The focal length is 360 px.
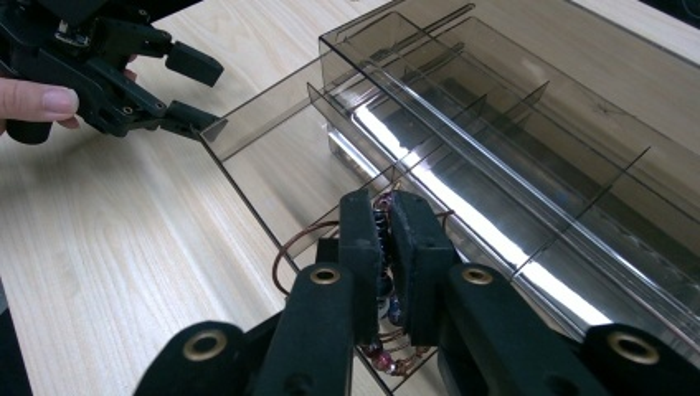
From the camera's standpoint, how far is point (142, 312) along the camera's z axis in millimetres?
228

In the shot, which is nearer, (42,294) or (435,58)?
(435,58)

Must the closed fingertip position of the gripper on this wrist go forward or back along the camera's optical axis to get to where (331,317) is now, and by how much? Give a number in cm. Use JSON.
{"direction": "back", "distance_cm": 5.3}

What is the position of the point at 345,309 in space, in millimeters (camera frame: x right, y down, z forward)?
(-1, 19, 62)

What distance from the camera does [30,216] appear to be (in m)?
0.265

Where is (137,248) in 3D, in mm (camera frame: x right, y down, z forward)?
(-148, 36, 250)

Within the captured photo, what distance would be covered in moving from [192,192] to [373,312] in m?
0.232

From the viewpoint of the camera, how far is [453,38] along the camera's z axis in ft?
0.872

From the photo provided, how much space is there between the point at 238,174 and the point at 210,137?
100mm

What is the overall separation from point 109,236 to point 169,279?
60 millimetres

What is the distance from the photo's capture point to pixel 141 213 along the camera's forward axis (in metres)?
0.264

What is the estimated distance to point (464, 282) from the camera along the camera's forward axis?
6.9 centimetres

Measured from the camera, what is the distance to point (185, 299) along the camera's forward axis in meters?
0.231

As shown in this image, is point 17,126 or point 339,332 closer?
point 339,332

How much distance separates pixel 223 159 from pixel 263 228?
60mm

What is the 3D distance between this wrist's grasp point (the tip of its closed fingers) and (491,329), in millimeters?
59

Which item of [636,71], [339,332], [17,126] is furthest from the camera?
[17,126]

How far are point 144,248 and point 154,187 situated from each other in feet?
0.167

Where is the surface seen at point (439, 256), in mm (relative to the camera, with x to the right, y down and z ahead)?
(19, 12, 75)

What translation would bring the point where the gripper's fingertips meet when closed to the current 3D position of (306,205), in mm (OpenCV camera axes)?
(-41, -1, 152)

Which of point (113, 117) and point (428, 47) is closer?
point (428, 47)

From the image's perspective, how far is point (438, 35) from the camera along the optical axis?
0.834 ft

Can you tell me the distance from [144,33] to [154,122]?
0.077 meters

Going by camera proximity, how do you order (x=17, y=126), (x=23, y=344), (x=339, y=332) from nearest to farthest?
1. (x=339, y=332)
2. (x=23, y=344)
3. (x=17, y=126)

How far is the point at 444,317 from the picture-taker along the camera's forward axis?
0.076 m

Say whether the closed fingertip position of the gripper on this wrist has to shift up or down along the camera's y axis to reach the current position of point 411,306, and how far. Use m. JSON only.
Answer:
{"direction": "down", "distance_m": 0.017}

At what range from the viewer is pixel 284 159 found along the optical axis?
286mm
